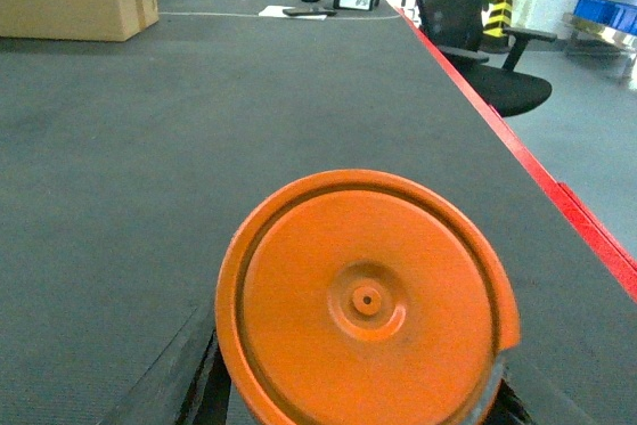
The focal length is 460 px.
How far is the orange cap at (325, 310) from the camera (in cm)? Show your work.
Actual size: about 4.5 cm
Opposite edges: (217, 313), (515, 307)
Size in the image = sqrt((515 - 217)^2 + (313 - 307)^2) = 298 px
Distance = focal length * actual size / size in the image = 460 * 4.5 / 298 = 6.9 cm
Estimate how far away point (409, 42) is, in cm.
117.7
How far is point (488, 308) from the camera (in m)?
0.068
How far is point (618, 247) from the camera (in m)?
0.486
